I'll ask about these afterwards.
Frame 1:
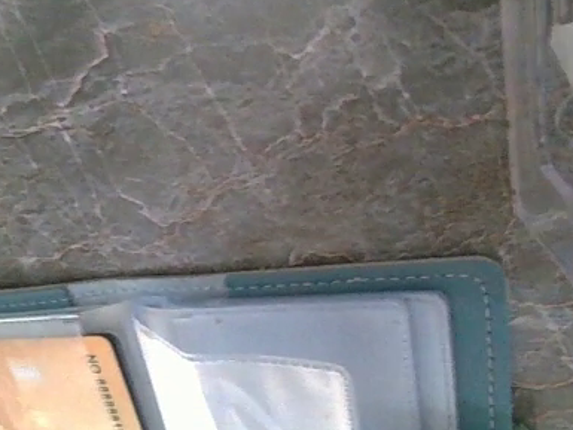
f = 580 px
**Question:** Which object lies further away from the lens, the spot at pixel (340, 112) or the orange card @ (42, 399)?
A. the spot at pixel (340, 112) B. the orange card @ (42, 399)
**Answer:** B

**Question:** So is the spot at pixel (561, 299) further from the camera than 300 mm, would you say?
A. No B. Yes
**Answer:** A

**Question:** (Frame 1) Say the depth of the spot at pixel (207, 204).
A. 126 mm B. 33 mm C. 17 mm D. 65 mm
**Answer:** A

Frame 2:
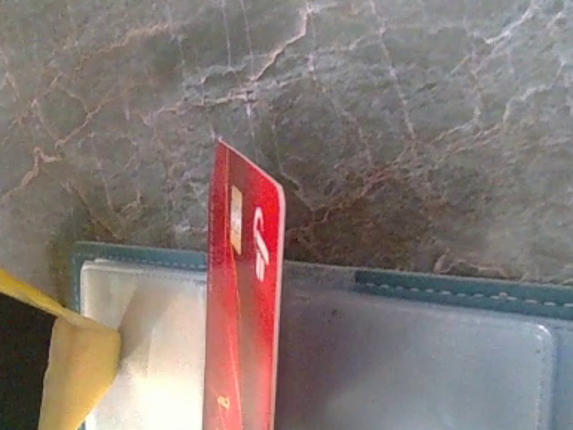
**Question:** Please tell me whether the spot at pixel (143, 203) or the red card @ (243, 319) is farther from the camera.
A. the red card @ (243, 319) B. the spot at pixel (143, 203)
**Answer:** B

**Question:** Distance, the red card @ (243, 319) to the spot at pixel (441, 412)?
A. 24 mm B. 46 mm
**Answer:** B

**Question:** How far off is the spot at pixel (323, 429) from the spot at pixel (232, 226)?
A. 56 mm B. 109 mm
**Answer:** A

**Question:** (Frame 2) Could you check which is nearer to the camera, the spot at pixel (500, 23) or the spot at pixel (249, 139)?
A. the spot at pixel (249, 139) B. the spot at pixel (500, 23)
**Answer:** B

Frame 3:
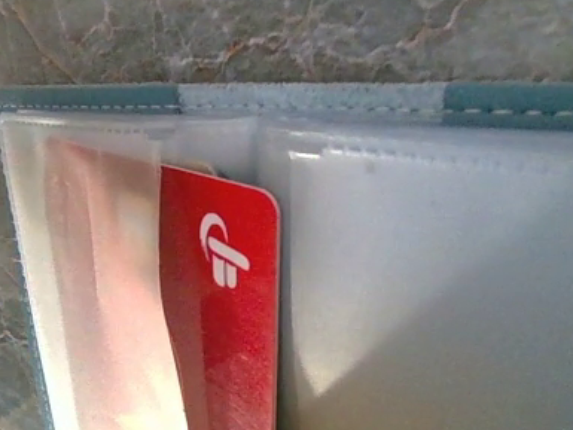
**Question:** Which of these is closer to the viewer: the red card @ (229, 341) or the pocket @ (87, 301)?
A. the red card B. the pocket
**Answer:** A

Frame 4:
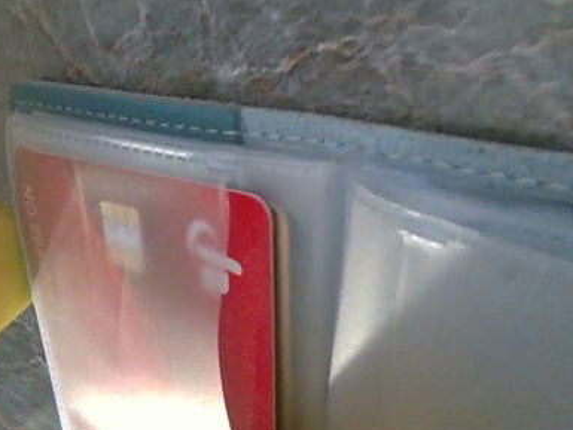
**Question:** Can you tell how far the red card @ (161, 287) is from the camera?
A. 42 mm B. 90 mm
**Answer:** B

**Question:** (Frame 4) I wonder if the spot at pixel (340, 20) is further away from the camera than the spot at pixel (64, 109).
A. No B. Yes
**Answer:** A

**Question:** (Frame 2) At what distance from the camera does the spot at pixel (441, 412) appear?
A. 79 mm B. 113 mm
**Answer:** B

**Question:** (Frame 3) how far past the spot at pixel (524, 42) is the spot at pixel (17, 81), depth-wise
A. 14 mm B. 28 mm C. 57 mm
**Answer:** C

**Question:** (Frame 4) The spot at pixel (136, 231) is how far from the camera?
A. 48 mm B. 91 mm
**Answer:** B

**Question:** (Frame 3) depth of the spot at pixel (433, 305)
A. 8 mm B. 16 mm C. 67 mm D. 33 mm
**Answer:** C

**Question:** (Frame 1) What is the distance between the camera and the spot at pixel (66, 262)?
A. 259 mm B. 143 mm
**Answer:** B

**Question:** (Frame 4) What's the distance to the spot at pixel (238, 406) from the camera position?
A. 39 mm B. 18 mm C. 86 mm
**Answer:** C

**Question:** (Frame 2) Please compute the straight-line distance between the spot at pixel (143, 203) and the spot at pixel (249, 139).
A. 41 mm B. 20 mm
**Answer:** A

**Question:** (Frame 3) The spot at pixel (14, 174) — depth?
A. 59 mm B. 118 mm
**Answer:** B

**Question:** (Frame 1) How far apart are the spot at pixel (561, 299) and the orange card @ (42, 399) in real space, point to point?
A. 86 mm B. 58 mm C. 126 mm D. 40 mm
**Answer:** C

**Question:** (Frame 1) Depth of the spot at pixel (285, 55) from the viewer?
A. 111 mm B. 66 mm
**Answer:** A

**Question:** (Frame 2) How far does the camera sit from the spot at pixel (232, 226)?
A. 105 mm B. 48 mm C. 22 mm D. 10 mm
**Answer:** A

